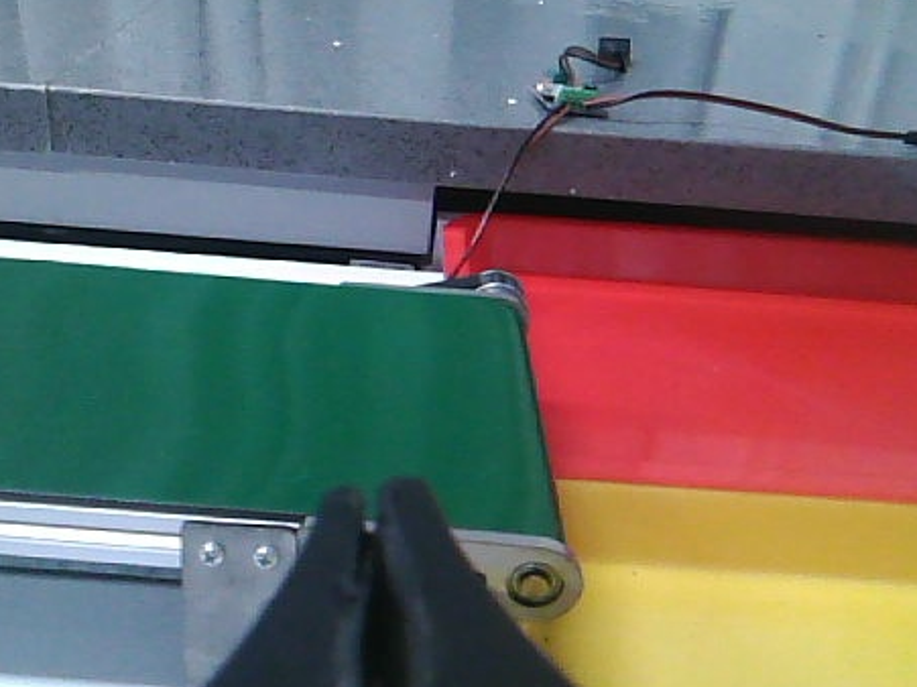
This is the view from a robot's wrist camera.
In the camera picture, the jaws need to travel toward the adjoining yellow plastic tray @ (800, 647) by going down.
The red plastic tray @ (704, 358) sits 0.45 m from the gripper's fingertips.
Looking down the gripper's axis, the fingertips are behind the adjoining yellow plastic tray @ (800, 647) by 0.18 m.
Compared with the jaws, the adjoining yellow plastic tray @ (800, 647) is off to the right.
